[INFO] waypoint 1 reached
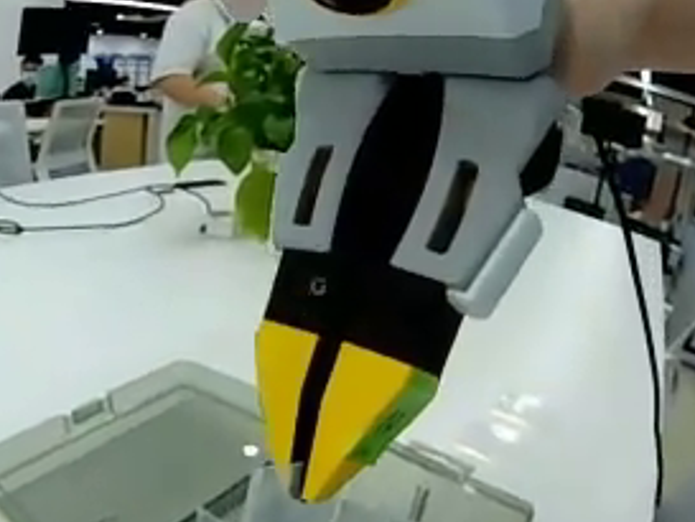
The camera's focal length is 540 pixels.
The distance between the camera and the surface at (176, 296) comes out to 51.3cm.
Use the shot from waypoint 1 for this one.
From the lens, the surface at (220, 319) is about 47.5cm away.
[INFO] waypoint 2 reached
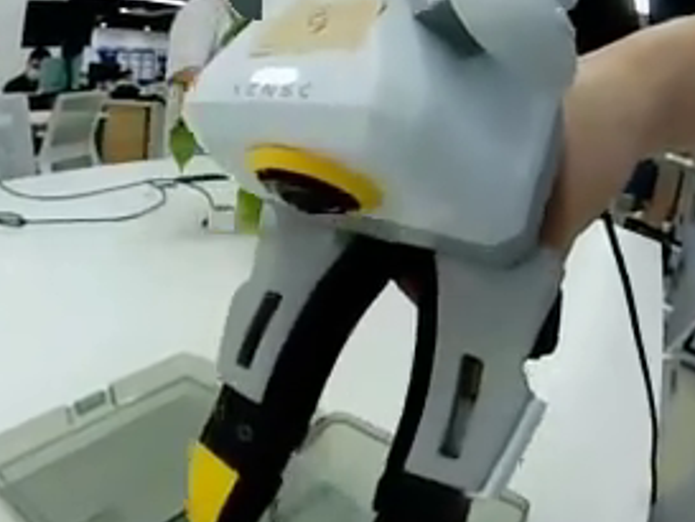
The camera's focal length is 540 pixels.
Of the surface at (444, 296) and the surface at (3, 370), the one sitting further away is the surface at (3, 370).
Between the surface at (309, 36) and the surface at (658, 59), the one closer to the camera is the surface at (309, 36).
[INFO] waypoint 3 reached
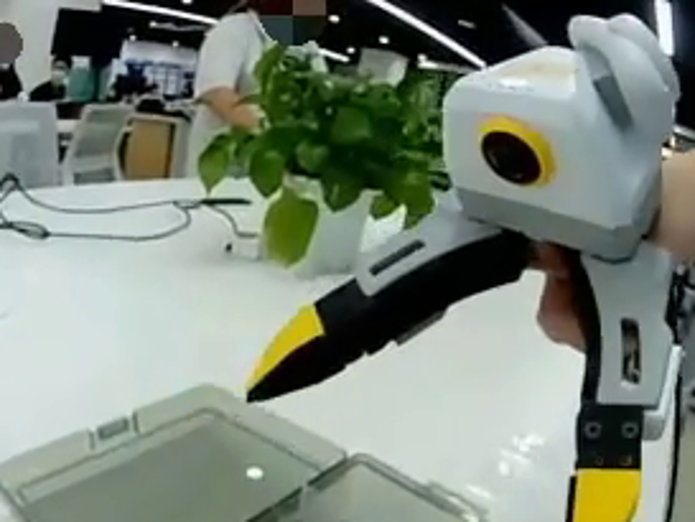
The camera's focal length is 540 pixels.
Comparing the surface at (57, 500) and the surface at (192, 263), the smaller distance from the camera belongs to the surface at (57, 500).
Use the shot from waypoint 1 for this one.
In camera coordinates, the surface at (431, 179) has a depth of 14.0cm.
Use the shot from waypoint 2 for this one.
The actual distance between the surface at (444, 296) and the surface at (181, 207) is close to 76.7cm.
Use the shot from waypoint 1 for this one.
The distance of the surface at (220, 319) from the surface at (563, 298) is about 47.9cm.
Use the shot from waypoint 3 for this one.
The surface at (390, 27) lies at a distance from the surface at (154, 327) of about 576.4cm.
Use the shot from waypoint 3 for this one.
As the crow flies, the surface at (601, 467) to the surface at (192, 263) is 60.6cm.
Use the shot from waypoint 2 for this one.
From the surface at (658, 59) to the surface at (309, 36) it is 13.6cm.
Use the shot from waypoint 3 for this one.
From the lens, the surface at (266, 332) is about 51.4cm away.
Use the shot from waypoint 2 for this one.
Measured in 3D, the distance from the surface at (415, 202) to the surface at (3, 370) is 36.1cm.
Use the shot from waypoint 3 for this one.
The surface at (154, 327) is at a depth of 47.6cm.
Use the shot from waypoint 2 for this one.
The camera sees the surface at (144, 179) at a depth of 103.3cm.
